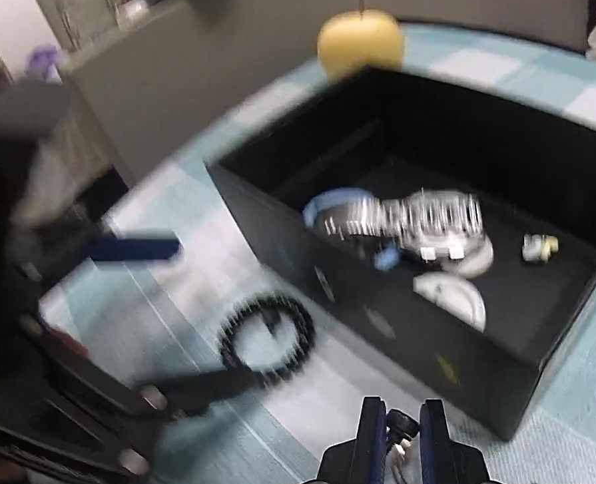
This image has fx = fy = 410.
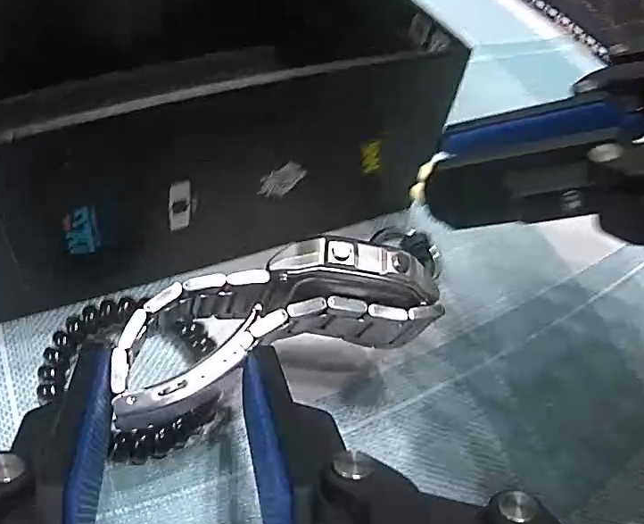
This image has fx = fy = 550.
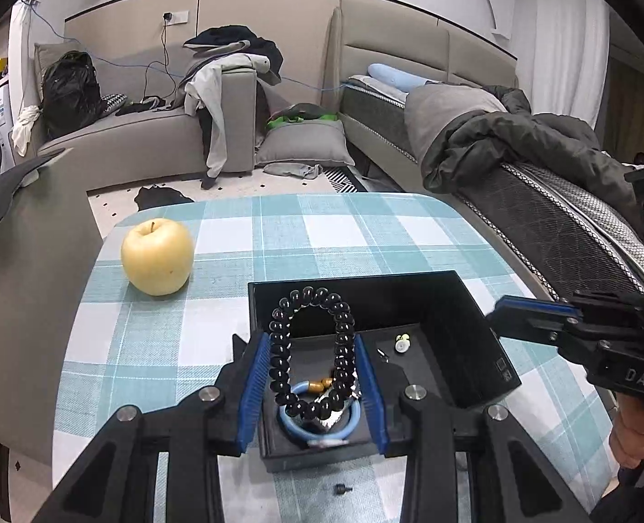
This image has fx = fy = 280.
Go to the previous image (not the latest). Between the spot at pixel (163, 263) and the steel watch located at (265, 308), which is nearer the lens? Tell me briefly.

Going with the steel watch located at (265, 308).

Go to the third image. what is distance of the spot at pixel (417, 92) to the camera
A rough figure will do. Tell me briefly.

About 86 cm from the camera.

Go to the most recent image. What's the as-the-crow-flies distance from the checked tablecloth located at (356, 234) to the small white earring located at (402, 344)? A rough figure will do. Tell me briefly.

Somewhere around 18 cm.

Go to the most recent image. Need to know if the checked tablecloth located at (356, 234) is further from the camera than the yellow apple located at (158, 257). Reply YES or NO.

YES

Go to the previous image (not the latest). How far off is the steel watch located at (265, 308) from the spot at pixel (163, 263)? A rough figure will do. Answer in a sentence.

The distance is about 5 cm.

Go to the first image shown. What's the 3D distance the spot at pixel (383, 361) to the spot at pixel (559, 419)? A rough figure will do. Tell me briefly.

Straight line: 8 cm.

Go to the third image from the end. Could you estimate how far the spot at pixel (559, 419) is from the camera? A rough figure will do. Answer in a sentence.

That's 13 cm.

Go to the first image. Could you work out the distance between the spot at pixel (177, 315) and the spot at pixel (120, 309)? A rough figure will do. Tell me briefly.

Roughly 6 cm in a straight line.

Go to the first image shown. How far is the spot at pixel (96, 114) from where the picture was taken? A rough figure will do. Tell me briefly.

38 cm from the camera.

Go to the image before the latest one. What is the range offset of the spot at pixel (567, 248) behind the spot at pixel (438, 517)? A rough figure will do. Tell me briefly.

Close to 14 cm.

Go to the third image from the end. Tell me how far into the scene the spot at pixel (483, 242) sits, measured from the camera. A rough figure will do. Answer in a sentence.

I'd say 19 cm.

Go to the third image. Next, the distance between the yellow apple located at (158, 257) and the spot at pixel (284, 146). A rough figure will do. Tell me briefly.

approx 123 cm

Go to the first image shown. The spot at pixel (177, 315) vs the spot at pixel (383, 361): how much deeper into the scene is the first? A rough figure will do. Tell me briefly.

6 cm.

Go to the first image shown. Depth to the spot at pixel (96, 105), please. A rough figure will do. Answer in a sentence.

I'd estimate 38 cm.

